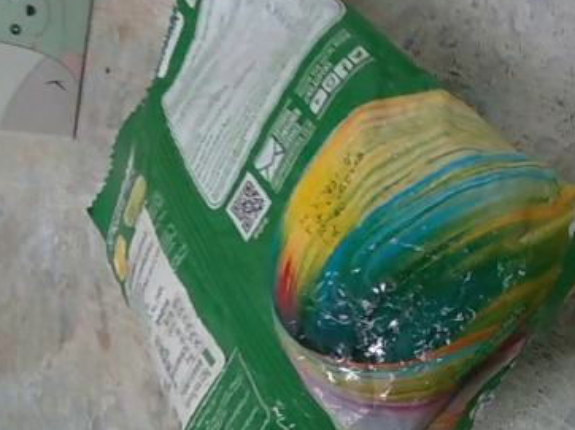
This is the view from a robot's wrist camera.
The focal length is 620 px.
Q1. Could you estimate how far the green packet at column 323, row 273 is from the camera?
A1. 0.122 m

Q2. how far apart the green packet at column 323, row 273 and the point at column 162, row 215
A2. 0.069 m

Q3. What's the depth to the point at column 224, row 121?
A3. 0.157 m

